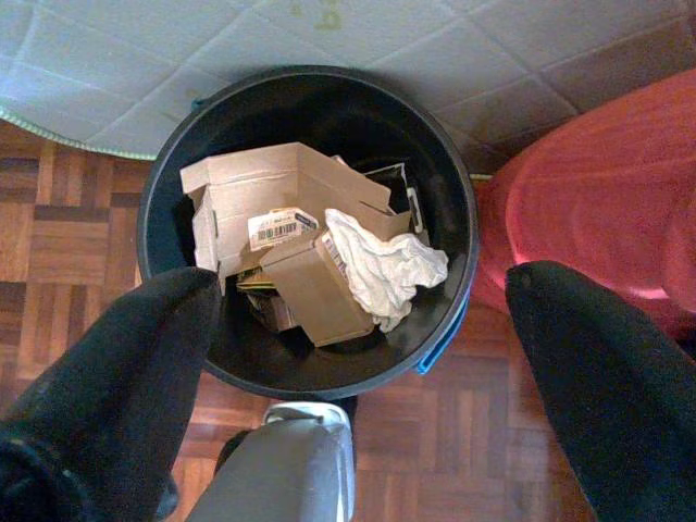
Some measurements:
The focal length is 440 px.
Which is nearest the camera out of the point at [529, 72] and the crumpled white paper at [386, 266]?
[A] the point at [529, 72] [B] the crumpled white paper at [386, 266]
[A] the point at [529, 72]
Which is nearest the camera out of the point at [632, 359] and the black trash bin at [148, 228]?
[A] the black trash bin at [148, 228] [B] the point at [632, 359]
[B] the point at [632, 359]
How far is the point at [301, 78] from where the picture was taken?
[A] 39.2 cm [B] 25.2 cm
[A] 39.2 cm
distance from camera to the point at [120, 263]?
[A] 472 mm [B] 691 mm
[B] 691 mm
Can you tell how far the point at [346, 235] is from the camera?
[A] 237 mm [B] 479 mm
[B] 479 mm
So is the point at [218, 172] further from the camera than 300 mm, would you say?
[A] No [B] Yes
[B] Yes
